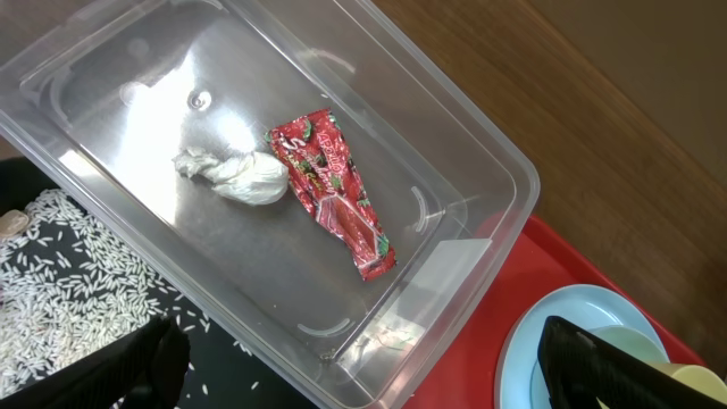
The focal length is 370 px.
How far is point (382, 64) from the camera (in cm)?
25.0
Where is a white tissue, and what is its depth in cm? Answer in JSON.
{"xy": [248, 177], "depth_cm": 24.4}
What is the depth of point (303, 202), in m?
0.28
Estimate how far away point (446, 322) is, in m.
0.20
